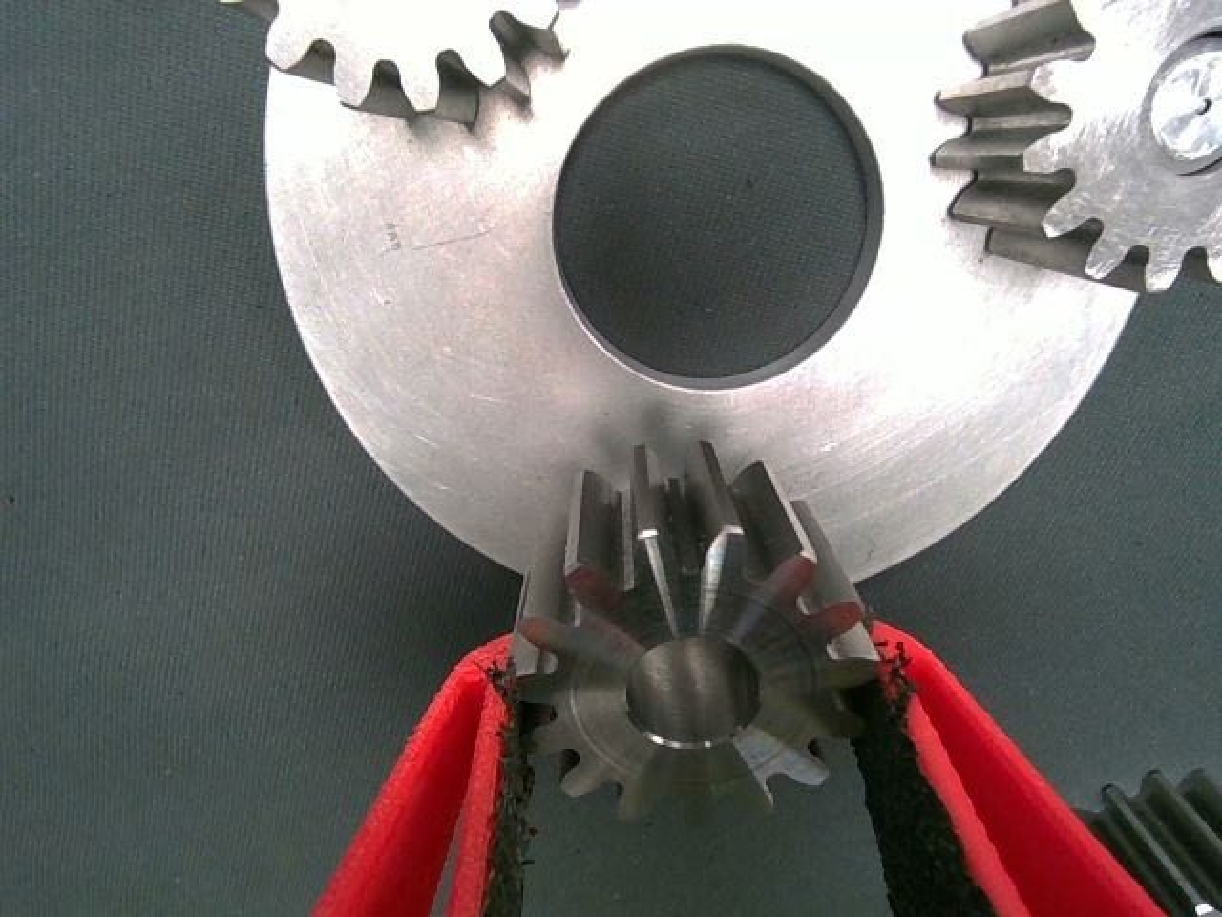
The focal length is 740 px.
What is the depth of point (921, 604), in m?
0.146
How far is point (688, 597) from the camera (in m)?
0.079
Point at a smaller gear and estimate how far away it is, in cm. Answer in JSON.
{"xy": [694, 639], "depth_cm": 8.4}
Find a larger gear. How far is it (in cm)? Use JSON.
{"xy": [1093, 144], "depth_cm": 8.3}
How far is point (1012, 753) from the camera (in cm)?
6.9
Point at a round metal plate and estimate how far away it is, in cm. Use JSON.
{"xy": [451, 348], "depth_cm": 11.7}
